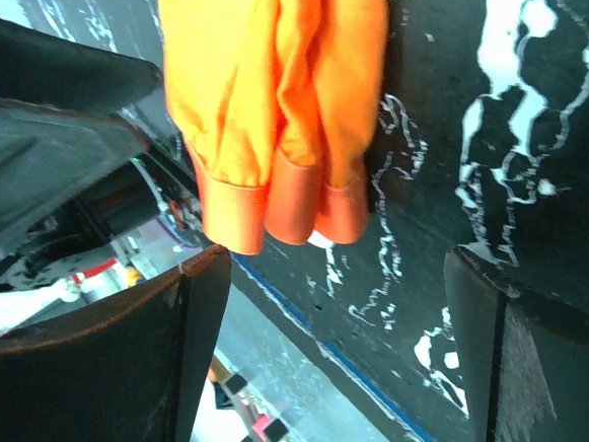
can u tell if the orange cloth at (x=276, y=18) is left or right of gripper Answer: left
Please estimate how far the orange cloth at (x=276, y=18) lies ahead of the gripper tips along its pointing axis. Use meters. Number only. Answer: 0.038
